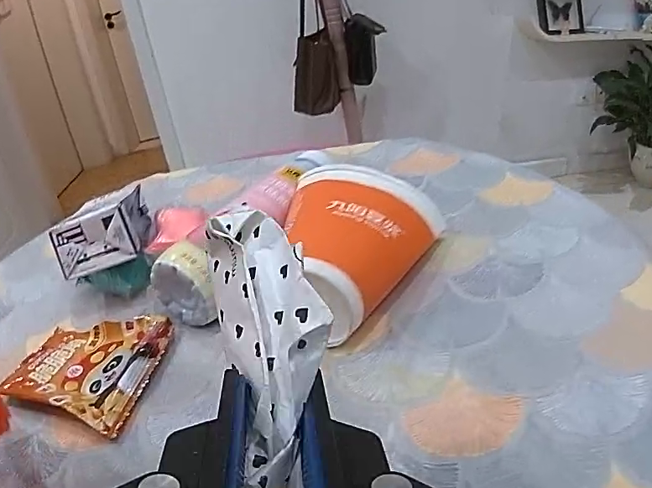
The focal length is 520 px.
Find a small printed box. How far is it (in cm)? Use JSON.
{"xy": [98, 239], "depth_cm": 34.3}
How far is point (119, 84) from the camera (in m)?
3.460
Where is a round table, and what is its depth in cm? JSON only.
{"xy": [525, 307], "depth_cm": 27.9}
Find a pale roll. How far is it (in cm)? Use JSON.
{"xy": [181, 282], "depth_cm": 31.1}
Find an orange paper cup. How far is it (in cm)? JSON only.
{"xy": [359, 239], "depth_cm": 29.7}
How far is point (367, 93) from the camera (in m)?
1.818
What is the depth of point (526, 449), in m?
0.204
